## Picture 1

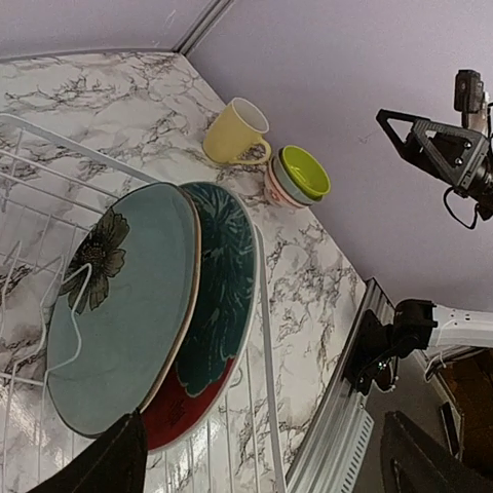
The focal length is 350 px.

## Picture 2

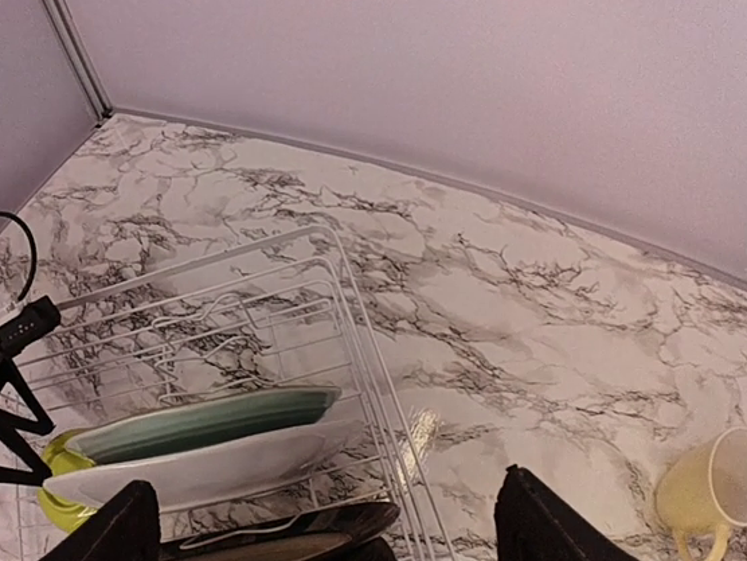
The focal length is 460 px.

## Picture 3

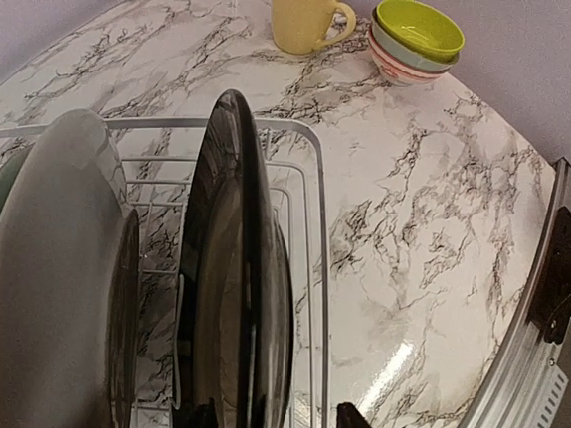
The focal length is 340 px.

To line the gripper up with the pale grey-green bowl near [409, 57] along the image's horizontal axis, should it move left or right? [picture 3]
right
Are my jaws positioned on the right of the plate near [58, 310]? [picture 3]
yes
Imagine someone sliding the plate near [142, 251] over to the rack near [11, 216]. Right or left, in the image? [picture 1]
left
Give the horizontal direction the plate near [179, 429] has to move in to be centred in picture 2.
right
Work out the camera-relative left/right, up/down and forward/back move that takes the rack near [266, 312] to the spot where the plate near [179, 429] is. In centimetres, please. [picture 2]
1 cm left, then 4 cm down, then 27 cm back
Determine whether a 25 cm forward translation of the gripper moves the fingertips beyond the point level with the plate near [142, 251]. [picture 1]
yes
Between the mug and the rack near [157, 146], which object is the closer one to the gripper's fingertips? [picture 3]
the rack
